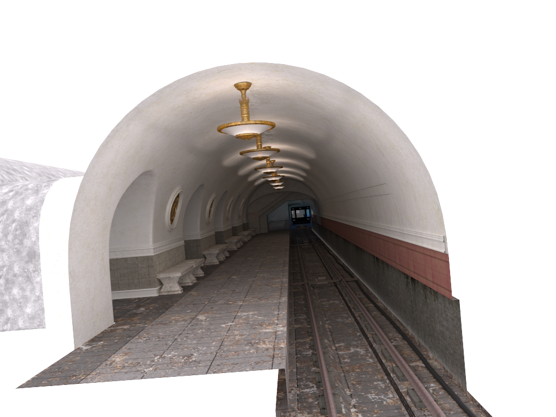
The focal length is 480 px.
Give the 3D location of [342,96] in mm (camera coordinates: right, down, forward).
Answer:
(1043, -1794, 7743)

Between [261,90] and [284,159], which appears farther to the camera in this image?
[284,159]

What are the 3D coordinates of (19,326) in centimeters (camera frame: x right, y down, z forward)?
(-474, 217, 884)

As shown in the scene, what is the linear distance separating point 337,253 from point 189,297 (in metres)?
15.7

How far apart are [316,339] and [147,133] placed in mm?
5071

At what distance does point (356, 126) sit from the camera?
9.01 m

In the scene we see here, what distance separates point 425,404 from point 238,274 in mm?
8424

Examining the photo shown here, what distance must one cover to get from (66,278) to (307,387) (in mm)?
4766

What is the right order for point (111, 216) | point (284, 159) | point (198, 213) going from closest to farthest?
point (111, 216) < point (198, 213) < point (284, 159)

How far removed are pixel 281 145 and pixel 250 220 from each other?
21487mm

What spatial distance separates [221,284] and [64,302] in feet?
14.5

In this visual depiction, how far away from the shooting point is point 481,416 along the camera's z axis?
20.2 ft

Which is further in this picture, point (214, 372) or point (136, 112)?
point (136, 112)

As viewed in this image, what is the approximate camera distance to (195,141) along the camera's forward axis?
11.3 metres

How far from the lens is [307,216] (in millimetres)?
48030

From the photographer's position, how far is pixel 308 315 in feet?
41.2

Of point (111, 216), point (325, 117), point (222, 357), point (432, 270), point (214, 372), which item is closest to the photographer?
point (214, 372)

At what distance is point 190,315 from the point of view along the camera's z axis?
8923 millimetres

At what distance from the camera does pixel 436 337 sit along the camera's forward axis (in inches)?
329

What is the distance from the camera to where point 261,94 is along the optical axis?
905 centimetres

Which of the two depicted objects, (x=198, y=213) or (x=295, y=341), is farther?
(x=198, y=213)

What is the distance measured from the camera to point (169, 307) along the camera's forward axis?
32.5 feet

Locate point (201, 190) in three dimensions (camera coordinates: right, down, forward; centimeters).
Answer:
(-267, -63, 1676)
